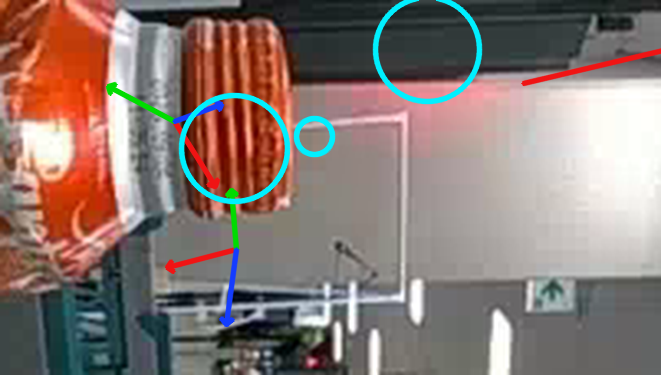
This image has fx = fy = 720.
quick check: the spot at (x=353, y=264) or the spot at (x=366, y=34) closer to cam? spot at (x=366, y=34)
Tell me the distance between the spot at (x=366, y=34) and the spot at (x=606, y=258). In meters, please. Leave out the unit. 1.45
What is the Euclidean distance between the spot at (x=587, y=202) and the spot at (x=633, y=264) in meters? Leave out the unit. 0.29
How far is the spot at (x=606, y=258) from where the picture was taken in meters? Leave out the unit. 2.63
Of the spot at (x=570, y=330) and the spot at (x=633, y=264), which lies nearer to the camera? spot at (x=633, y=264)
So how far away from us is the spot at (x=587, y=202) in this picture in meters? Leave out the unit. 2.57
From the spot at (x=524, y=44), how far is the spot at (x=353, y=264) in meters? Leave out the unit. 1.10
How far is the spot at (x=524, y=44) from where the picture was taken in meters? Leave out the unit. 1.70
